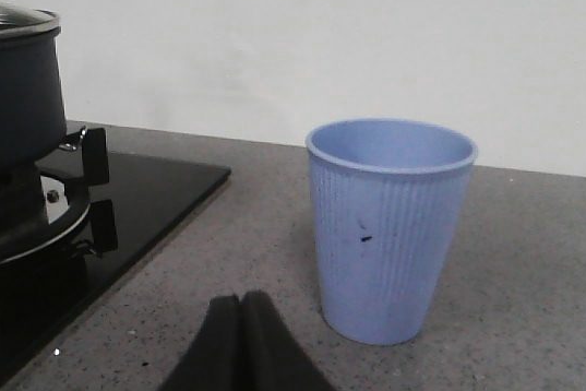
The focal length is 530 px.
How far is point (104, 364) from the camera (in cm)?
28.0
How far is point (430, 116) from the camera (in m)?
0.534
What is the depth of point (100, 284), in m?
0.337
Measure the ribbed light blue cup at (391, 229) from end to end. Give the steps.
Actual size ≈ 12.3 cm
Endpoints: (391, 119), (391, 343)
Apparent size = 343 - 119 = 224 px
